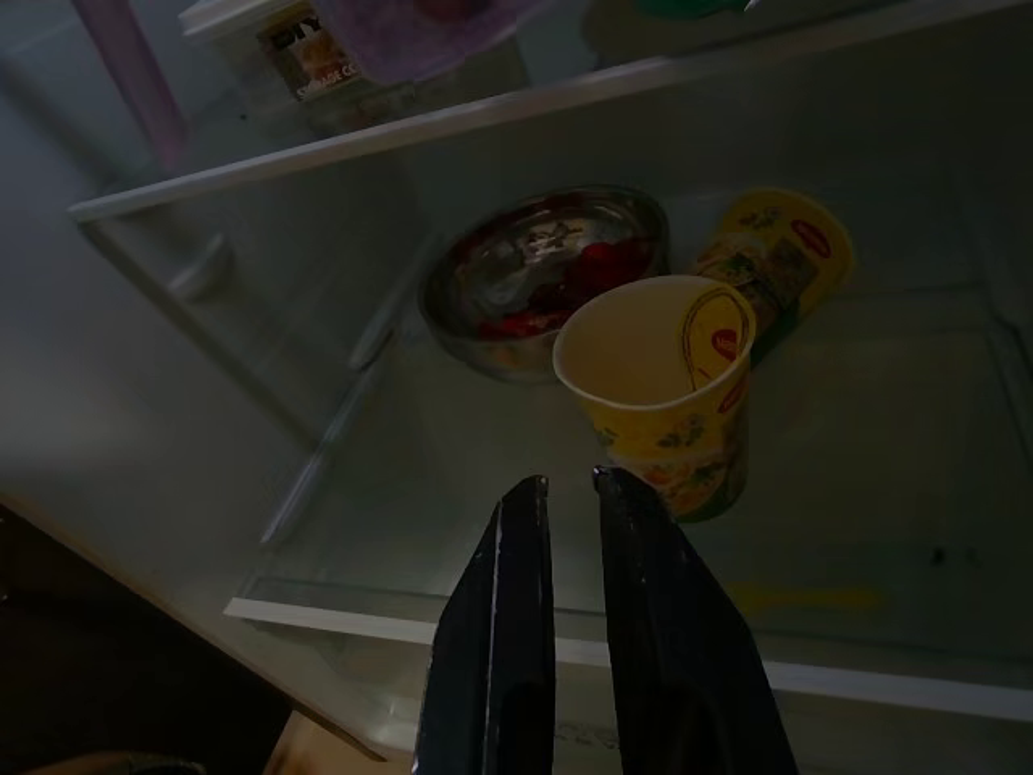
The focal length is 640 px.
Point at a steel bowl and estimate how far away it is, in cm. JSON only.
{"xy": [541, 280], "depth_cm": 46.8}
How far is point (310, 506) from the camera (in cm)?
45.2
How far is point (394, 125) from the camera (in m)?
0.246
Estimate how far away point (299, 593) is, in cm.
40.6
